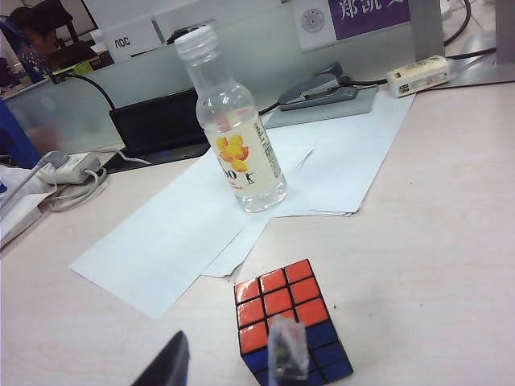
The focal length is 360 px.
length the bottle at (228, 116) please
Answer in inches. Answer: 7.9
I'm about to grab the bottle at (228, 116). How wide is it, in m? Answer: 0.058
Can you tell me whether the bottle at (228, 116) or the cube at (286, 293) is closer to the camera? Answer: cube
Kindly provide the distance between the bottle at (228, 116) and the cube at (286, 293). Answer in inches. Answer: 7.9
